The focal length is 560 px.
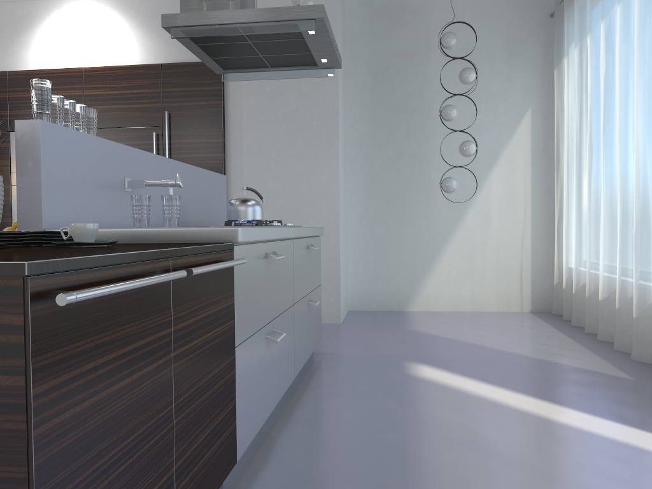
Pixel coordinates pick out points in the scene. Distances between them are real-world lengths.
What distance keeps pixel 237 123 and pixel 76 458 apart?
4.69 metres

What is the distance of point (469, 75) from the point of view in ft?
17.2

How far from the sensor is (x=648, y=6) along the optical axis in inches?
141

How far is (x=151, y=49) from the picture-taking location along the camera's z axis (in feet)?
18.0

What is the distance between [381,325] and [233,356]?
134 inches

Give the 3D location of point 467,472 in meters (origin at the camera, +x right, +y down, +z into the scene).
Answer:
(0.52, 0.84, 2.07)

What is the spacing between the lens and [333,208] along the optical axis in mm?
5305

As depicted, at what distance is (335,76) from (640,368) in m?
3.47

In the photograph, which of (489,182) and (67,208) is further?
(489,182)

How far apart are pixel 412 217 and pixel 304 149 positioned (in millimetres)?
1488

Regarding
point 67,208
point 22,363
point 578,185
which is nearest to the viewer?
point 22,363

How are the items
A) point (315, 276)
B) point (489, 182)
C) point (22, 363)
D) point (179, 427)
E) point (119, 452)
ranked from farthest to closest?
point (489, 182) > point (315, 276) > point (179, 427) > point (119, 452) > point (22, 363)

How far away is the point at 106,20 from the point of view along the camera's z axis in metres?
5.54

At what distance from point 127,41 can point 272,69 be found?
2.30 m

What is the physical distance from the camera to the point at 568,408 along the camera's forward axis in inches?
110

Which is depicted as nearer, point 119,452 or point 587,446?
point 119,452

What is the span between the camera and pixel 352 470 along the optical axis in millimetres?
2100

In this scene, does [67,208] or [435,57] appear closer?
[67,208]

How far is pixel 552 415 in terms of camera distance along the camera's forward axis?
269 centimetres

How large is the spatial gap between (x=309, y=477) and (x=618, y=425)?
4.80ft

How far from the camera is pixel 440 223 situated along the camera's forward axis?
6.03 m

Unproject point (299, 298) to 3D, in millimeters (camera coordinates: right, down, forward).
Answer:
(-150, 306, 3214)

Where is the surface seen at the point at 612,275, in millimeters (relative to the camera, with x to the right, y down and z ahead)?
(2154, 232, 4250)
